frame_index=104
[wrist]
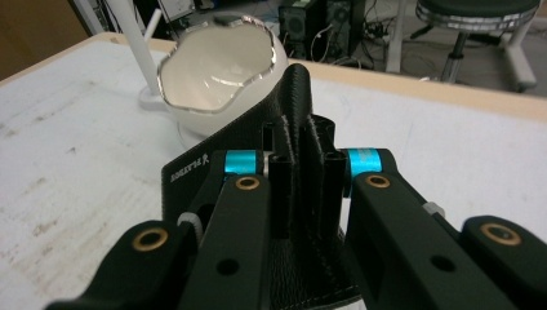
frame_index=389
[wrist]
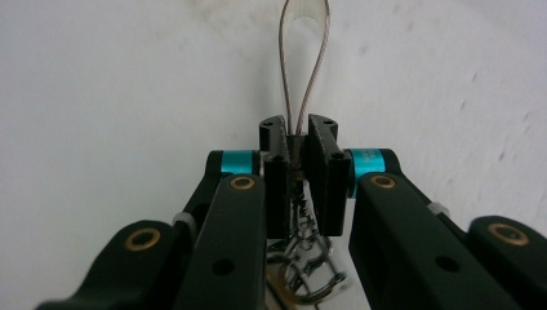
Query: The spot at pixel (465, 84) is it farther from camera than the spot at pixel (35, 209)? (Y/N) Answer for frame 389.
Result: Y
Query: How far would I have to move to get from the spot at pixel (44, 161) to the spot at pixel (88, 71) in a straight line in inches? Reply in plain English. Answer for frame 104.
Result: Measured point to point, the spot at pixel (44, 161) and the spot at pixel (88, 71) are 9.5 inches apart.
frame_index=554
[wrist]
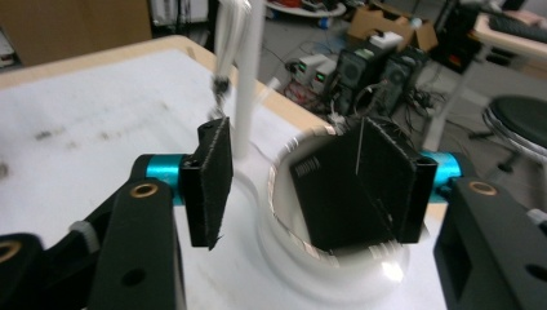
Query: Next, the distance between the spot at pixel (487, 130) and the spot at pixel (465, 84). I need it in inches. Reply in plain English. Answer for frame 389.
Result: distance from the spot at pixel (487, 130) to the spot at pixel (465, 84) is roughly 1.0 inches
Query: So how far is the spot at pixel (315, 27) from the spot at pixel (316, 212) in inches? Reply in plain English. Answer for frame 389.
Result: The distance from the spot at pixel (315, 27) to the spot at pixel (316, 212) is 4.0 inches.
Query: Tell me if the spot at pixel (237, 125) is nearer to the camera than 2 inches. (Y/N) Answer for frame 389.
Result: N
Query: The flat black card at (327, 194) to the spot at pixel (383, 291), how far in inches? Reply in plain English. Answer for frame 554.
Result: The spot at pixel (383, 291) lies at a distance from the flat black card at (327, 194) of about 4.3 inches.
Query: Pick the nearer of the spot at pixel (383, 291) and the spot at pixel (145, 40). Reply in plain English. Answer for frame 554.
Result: Between the spot at pixel (383, 291) and the spot at pixel (145, 40), the one closer to the camera is the spot at pixel (383, 291).
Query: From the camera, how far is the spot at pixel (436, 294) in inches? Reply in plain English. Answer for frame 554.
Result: The camera is separated from the spot at pixel (436, 294) by 11.0 inches.
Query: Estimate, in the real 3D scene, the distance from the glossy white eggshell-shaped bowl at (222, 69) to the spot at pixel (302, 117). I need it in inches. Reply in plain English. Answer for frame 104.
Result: The glossy white eggshell-shaped bowl at (222, 69) and the spot at pixel (302, 117) sit about 7.6 inches from each other.
